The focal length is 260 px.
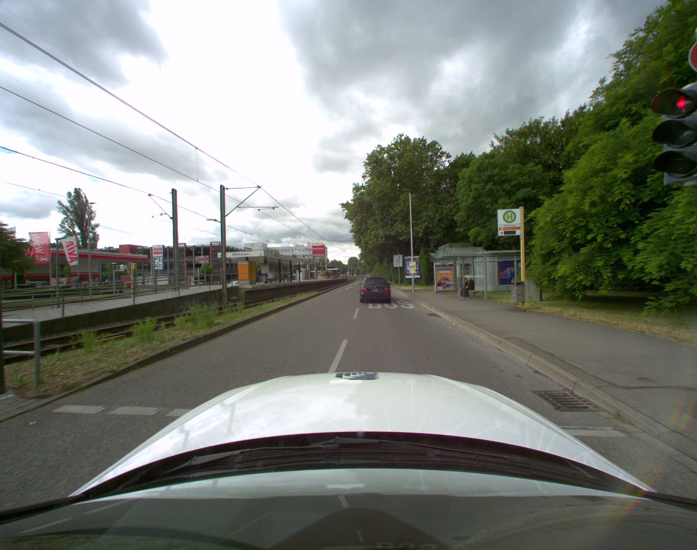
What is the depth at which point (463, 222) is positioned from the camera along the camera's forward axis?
27.0 m

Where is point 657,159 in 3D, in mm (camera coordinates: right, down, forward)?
(3091, -1140, 2648)

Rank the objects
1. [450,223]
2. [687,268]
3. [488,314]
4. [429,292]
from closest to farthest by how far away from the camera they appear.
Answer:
[687,268] → [488,314] → [429,292] → [450,223]

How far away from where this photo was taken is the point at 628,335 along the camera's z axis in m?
5.33

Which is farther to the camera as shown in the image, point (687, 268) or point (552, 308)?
point (552, 308)

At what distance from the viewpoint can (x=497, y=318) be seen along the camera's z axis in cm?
779

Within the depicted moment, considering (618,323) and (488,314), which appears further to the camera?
(488,314)

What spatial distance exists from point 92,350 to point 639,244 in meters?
12.7

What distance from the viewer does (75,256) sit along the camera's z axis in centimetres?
3200

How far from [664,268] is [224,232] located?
18.3 m

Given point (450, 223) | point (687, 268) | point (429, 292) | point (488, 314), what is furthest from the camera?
point (450, 223)

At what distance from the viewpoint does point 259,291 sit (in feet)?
68.5

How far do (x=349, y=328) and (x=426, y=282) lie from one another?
2690cm

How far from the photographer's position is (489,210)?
2403 centimetres

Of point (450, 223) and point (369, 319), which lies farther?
point (450, 223)

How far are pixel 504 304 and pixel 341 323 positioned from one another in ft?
22.7

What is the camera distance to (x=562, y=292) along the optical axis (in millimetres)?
12693

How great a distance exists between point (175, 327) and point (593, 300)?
51.9ft

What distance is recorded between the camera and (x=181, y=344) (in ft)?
18.0

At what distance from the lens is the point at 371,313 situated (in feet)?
34.5

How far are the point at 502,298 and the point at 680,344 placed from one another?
8.39 metres

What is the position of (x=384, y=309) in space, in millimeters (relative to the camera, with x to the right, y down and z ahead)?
(1410, 1591, 11737)

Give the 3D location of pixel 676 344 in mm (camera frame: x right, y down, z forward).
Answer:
(5823, 1267, 4706)
